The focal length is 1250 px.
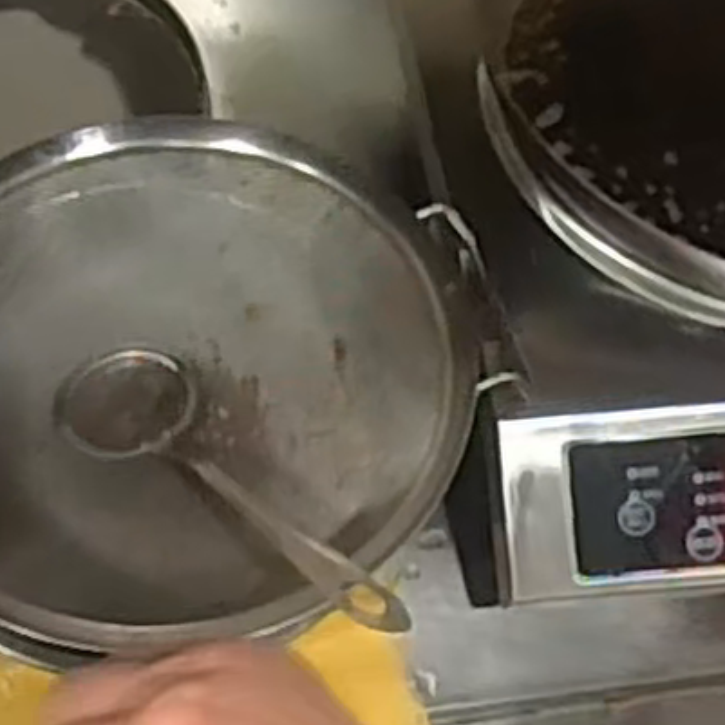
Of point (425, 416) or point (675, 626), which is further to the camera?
point (675, 626)

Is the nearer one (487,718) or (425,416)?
(425,416)

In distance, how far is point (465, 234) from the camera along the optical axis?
2.021 ft

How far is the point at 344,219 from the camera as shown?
59.9 centimetres

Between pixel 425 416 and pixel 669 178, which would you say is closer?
pixel 425 416

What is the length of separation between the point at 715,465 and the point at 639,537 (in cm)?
4.7

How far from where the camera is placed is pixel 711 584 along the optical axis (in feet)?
1.969

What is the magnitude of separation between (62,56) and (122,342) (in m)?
0.468

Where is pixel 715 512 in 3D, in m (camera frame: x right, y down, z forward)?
(0.157, 0.067, 0.592)

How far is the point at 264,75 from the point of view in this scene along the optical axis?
81.5 centimetres

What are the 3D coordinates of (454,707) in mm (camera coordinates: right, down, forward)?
(44, 170, 633)

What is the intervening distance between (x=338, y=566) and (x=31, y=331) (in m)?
0.211

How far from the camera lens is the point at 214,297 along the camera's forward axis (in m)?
0.632

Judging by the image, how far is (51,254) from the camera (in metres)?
0.609

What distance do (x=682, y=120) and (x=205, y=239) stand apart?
0.798ft

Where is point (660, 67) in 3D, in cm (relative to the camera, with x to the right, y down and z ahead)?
(14.7, -14.8, 64.8)

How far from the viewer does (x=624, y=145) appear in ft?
2.070

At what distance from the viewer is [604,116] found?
2.088ft

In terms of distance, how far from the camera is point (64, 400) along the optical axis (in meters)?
0.610

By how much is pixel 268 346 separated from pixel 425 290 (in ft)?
0.326
